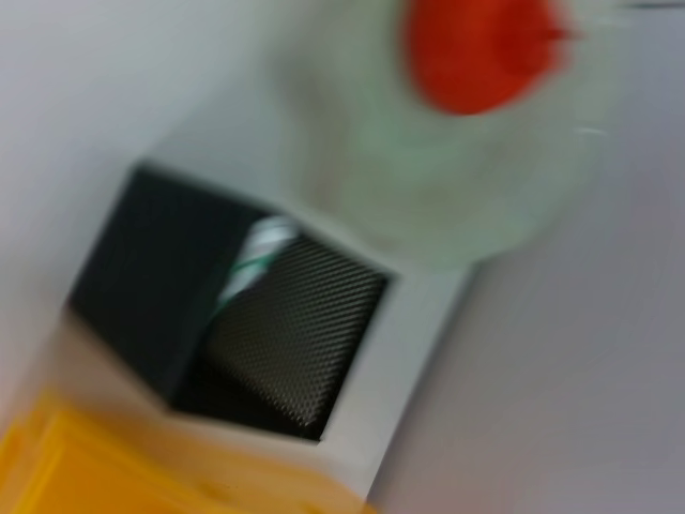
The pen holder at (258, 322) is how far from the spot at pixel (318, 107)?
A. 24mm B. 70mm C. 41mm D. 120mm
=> D
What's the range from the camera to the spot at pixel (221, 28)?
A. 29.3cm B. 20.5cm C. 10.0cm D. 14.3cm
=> A
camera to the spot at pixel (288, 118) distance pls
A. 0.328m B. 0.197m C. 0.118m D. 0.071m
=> A
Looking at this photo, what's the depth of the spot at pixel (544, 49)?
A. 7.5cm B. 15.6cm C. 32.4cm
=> C
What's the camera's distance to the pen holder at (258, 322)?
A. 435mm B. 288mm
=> B
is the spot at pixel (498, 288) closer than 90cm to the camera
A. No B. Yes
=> B
